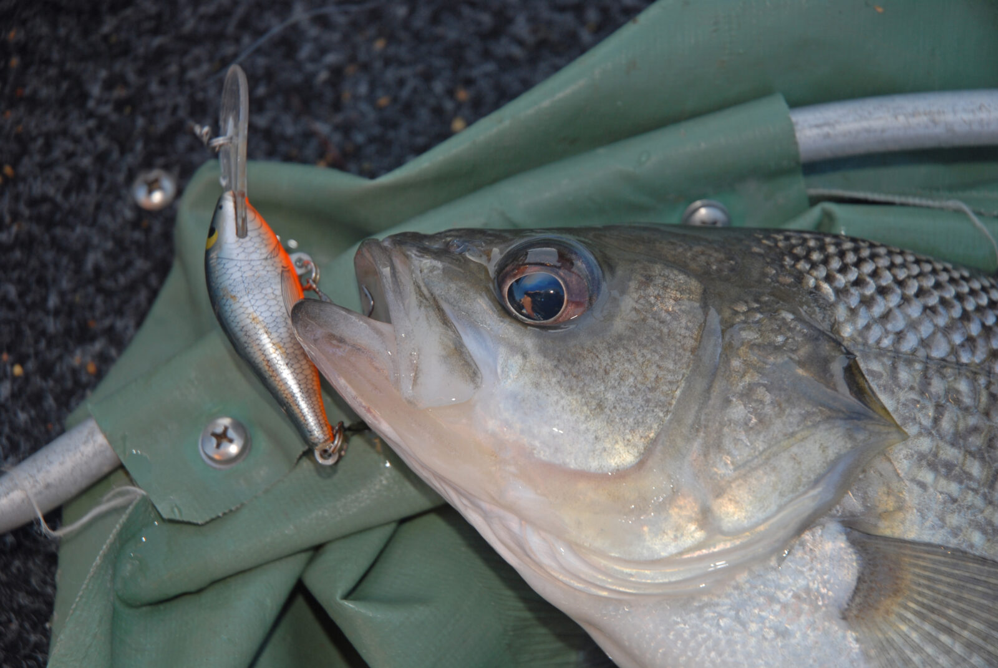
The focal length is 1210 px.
is the fishing lure @ (262,287) closer than 30 cm to the camera

yes

Please compute the straight-line distance between the fishing lure @ (262,287) and pixel (873,427).

roughly 12.1 cm

distance camera pixel (10,257)

roughly 32.7 cm

In this picture, how far from the camera is pixel (114,338)?

roughly 32.5 cm

Is the distance from the camera to pixel (829,6) smaller than the distance from the camera to pixel (873,427)?

no

Tell me how far it is between pixel (114,338) and pixel (829,6).

roughly 20.2 cm

